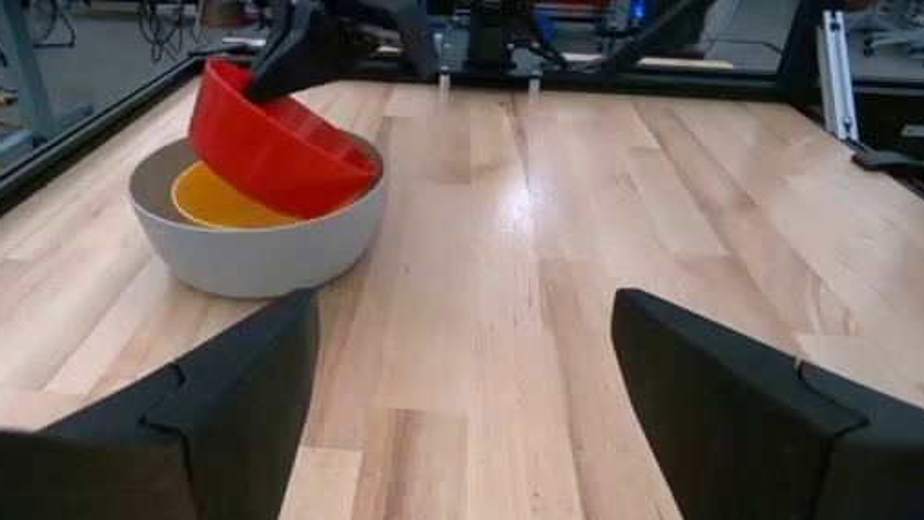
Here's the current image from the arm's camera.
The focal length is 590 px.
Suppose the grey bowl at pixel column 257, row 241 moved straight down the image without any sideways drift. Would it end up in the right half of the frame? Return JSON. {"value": "no"}
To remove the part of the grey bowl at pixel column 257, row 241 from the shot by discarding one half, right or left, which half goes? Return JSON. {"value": "left"}
